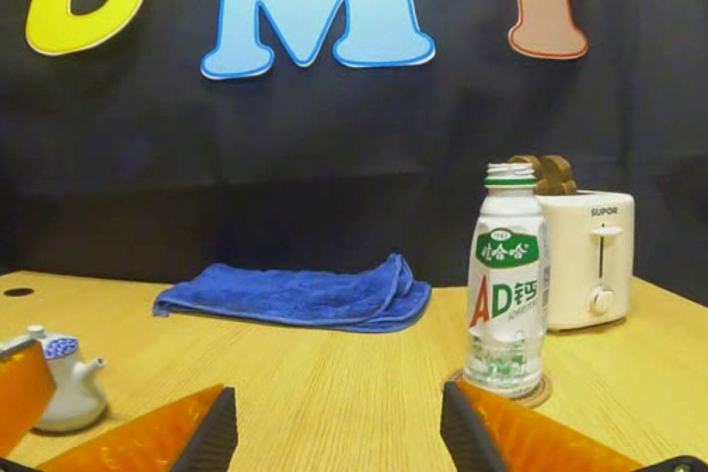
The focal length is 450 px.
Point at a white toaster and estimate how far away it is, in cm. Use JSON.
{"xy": [592, 257], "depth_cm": 40.4}
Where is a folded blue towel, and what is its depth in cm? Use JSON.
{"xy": [295, 299], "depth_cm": 53.3}
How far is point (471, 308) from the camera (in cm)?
31.8
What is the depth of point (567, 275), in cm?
41.2
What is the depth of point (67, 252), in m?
0.692
